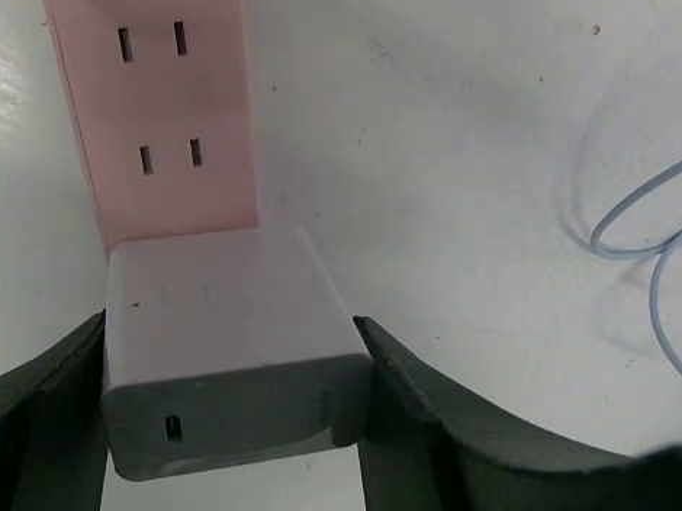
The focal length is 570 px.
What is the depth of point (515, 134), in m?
0.187
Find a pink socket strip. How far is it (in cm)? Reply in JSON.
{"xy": [147, 31], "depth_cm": 12.2}
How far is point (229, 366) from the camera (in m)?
0.111
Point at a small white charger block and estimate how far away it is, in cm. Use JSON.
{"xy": [238, 365], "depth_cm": 11.2}
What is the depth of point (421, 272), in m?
0.206
